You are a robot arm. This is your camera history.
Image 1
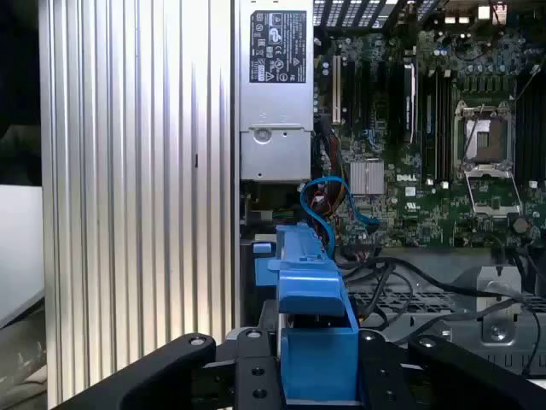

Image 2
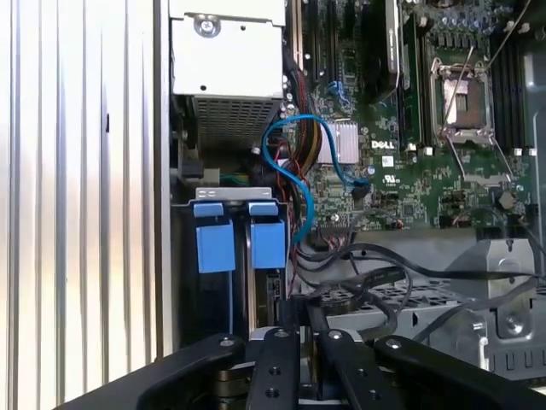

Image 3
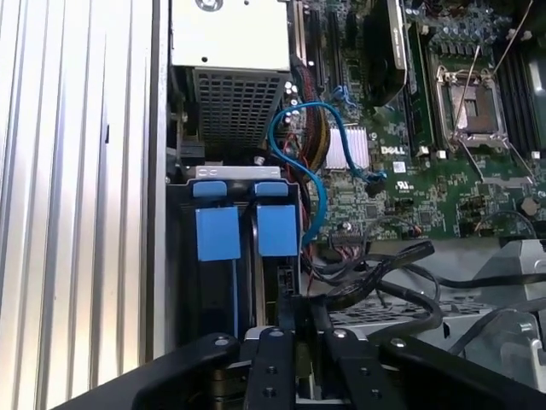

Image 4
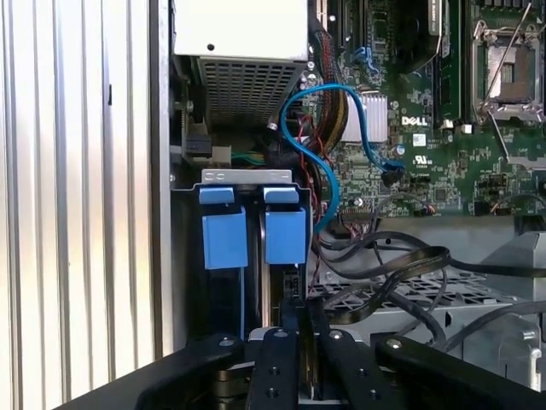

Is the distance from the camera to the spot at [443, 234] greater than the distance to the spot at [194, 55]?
yes
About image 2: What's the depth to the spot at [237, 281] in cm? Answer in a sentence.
The spot at [237, 281] sits about 21.2cm away.
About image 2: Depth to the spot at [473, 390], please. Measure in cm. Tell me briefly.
9.0cm from the camera.
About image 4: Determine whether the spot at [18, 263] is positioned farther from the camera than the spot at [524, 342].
yes
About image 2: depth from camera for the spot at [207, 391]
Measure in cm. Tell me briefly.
Roughly 11.1cm.
